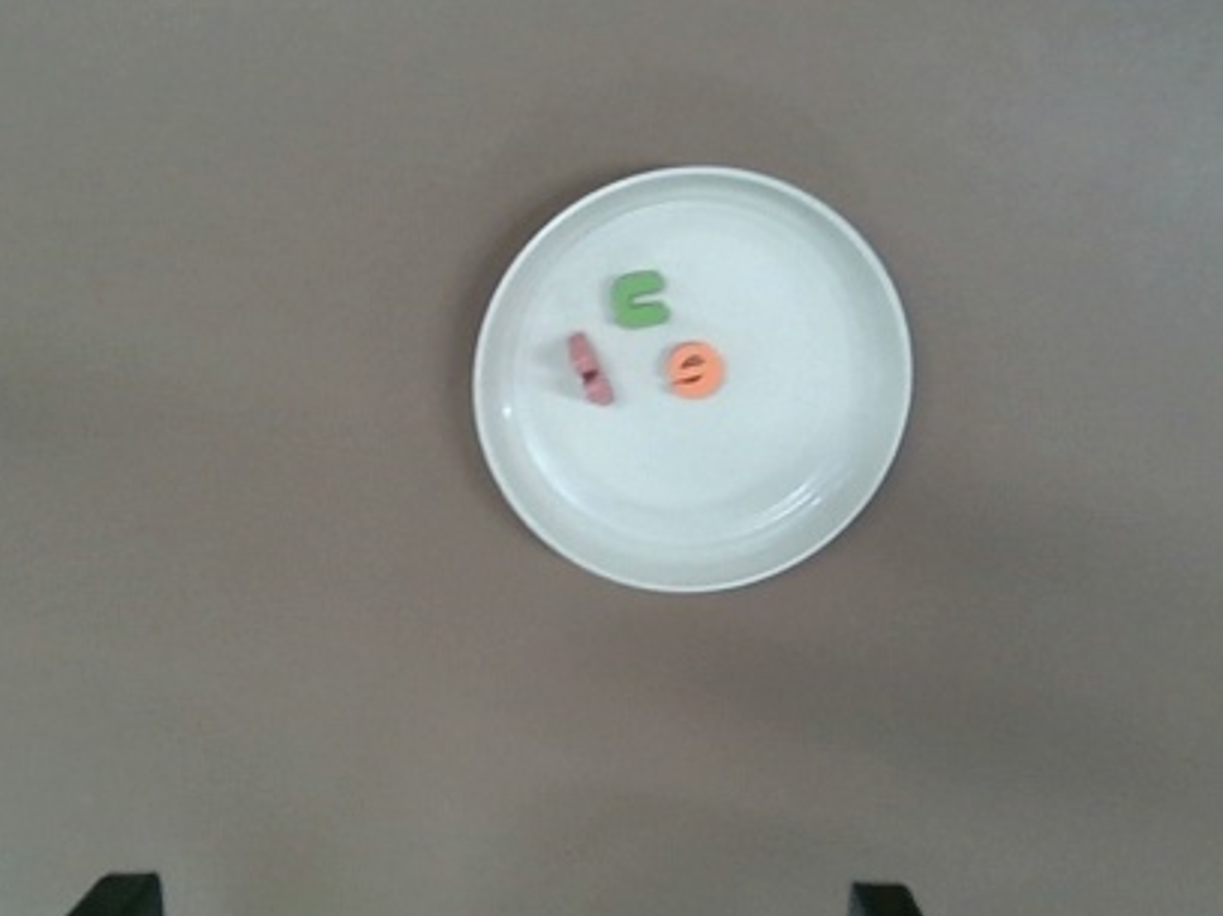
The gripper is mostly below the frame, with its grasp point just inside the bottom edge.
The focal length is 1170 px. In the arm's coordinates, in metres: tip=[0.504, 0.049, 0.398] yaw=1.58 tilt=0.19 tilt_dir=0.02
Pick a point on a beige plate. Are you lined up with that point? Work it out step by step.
Beige plate: at (782, 497)
Spot straight below the gripper: (557, 356)
Offset right in the picture ≈ 0.107 m
Offset up in the picture ≈ -0.070 m
Picture right, in the arm's axes = (cos(yaw), sin(yaw)) = (cos(1.58), sin(1.58)) = (-0.009, 1.000)
Picture up, in the arm's axes = (-sin(yaw), cos(yaw)) = (-1.000, -0.009)
Move = offset right · picture right + offset up · picture up = 0.107 · (-0.009, 1.000) + (-0.070) · (-1.000, -0.009) = (0.069, 0.108) m
Goal = tip + move = (0.504, 0.049) + (0.069, 0.108) = (0.573, 0.157) m
Distance to move = √(0.069² + 0.108²) = 0.128 m
Lined up (within 0.02 m)? 0.128 ≥ 0.02, so no
